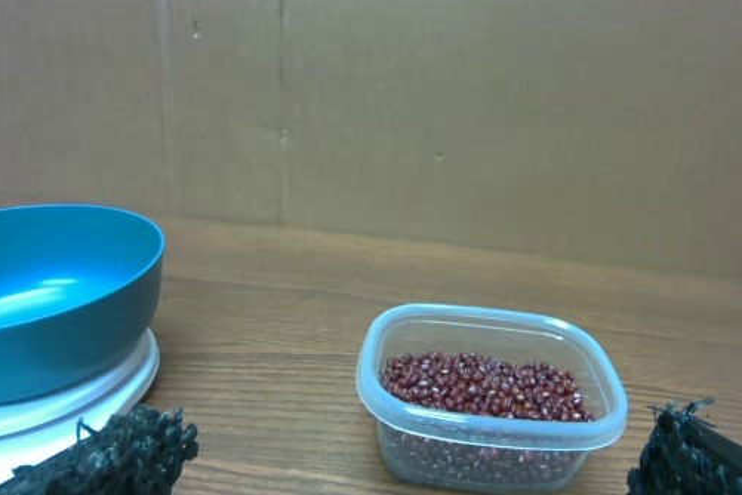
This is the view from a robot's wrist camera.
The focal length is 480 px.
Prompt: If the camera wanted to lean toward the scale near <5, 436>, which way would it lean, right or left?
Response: Left

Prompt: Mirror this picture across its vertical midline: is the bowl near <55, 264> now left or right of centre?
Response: Right

